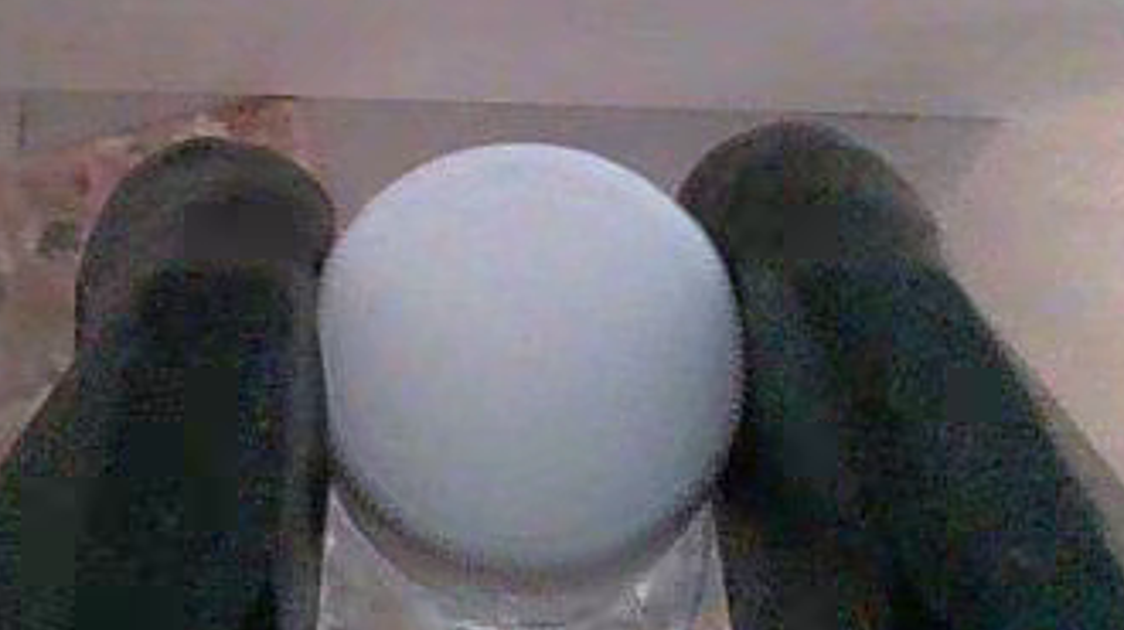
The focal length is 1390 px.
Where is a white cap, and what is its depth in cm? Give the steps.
Location: (526, 311)
Edge pixels: (529, 148), (529, 573)
Size in pixels = 573 − 148 = 425 px
Physical size ≈ 2.6 cm
Depth = focal length × physical size ÷ size in pixels = 1390 × 2.6 ÷ 425 = 8.5 cm
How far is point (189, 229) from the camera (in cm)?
8.0
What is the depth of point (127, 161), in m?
0.653
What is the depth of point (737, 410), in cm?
8.0
